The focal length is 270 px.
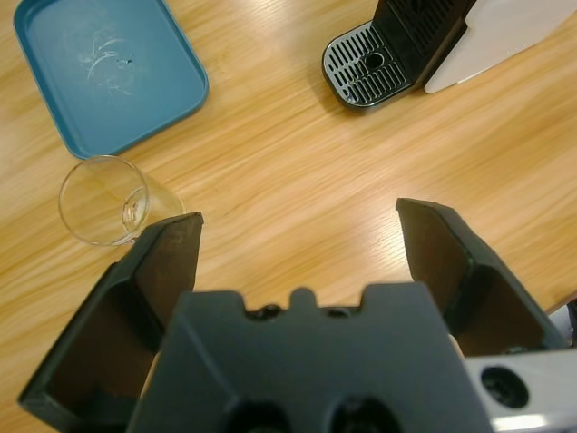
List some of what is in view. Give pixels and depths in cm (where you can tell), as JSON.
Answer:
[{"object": "blue tray", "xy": [99, 67], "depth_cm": 31.9}, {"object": "empty clear glass tumbler", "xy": [101, 201]}]

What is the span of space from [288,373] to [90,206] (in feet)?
0.935

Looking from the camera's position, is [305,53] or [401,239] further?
[305,53]

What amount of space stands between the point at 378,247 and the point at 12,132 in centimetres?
43.4

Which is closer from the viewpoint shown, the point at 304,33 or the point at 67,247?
the point at 67,247

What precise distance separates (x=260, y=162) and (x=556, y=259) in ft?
1.125

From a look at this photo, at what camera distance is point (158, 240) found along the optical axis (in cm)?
8.9

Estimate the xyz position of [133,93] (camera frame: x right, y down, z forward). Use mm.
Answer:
(-173, -138, 314)

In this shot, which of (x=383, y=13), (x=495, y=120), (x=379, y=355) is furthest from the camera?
(x=495, y=120)

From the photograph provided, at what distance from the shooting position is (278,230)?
0.955ft

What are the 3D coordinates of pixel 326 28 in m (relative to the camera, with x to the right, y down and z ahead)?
(0.044, -0.216, 0.323)

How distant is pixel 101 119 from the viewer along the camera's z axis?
310mm

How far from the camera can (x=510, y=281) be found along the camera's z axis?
0.066 meters

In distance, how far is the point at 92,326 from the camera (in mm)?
63

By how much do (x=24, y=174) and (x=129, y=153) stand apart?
0.395 feet

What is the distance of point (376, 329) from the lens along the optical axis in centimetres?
4.8

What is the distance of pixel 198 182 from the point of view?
29.9 cm

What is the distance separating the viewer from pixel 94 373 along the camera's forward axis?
0.062 metres
